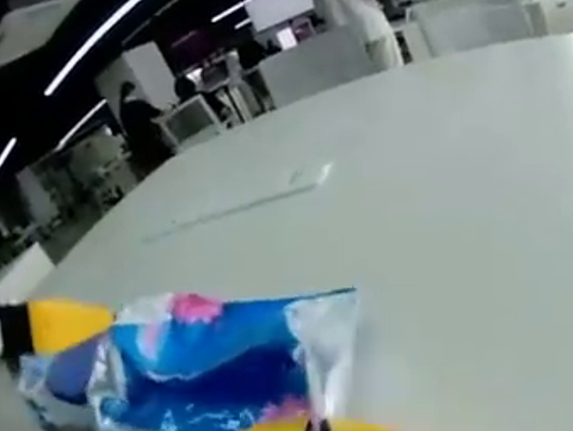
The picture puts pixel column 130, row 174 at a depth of 397.7 cm.
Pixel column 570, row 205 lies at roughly 17.1 cm from the camera.
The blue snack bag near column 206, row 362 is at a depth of 15.8 cm.
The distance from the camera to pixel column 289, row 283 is 24.2 cm.
